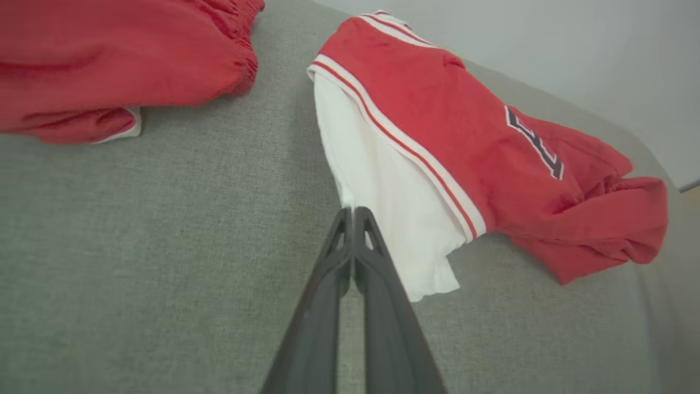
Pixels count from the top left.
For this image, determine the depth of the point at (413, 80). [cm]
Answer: 19.6
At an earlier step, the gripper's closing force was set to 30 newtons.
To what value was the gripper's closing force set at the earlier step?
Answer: The closing force was set to 30 newtons.
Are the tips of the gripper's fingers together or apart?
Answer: The tips of the gripper's fingers are together.
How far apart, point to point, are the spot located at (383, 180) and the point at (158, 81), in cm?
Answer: 13.9
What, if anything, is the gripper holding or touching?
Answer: The edge of some white fabric
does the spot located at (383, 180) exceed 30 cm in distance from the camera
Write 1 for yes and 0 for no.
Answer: 0
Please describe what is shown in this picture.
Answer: A two-fingered gripper is at the white part of a red and white garment lying on a grey-green surface, with more red fabric at the upper left.
